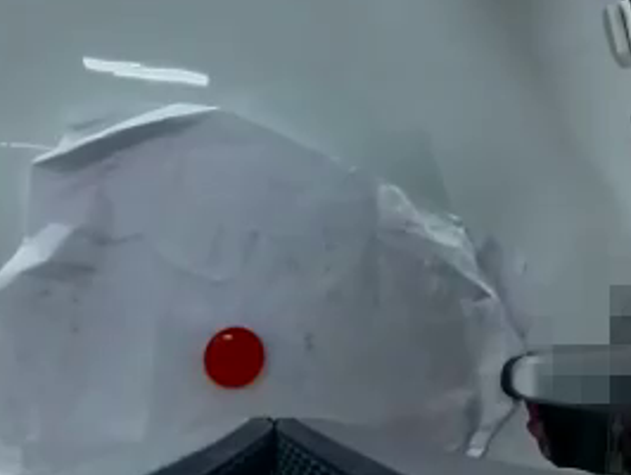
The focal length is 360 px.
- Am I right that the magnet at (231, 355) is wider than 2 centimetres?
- Yes
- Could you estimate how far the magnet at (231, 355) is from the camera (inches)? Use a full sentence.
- The camera sees the magnet at (231, 355) at a depth of 7.0 inches.
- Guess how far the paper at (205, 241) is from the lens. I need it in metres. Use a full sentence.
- Seen from the camera, the paper at (205, 241) lies at a depth of 0.173 metres.
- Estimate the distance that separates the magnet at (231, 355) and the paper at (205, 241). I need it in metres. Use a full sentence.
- Between the magnet at (231, 355) and the paper at (205, 241), the distance is 0.059 metres.
